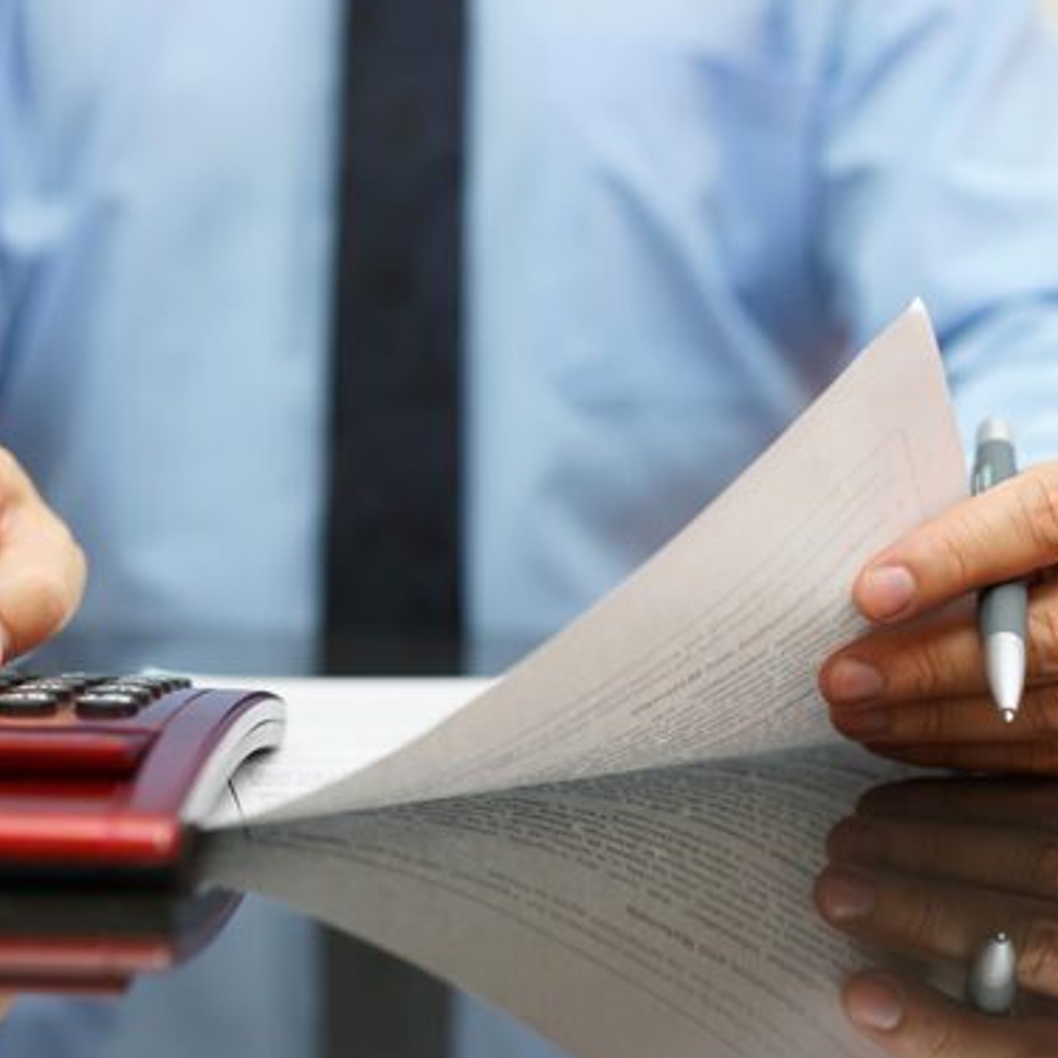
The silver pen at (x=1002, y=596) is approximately 0.011 m in width.
